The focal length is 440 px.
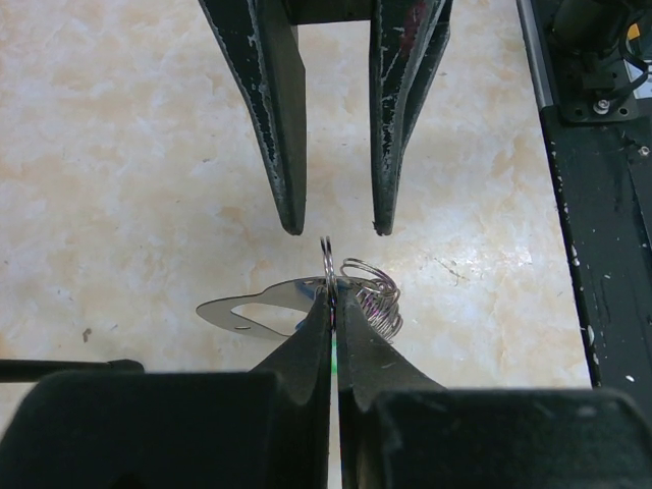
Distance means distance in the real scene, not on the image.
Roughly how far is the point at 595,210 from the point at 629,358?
121 millimetres

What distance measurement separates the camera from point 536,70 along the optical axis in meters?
0.41

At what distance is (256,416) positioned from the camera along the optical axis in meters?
0.03

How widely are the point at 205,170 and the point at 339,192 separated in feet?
0.39

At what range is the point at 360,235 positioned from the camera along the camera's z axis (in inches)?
14.34

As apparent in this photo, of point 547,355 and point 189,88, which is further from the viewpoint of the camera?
point 189,88

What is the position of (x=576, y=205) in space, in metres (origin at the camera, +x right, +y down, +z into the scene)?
(0.212, -0.033, 0.366)

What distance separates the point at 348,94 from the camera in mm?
413

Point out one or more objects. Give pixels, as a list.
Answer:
- keyring (239, 308)

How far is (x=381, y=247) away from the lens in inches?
14.19

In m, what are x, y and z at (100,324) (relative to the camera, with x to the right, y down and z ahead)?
(-0.175, 0.062, 0.344)

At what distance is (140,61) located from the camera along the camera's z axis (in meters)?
0.43

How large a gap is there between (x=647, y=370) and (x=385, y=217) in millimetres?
308

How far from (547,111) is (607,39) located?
7.7 centimetres

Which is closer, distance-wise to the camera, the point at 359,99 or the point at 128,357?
the point at 128,357

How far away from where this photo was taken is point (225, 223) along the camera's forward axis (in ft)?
1.22

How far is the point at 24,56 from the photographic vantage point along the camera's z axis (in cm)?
43.8
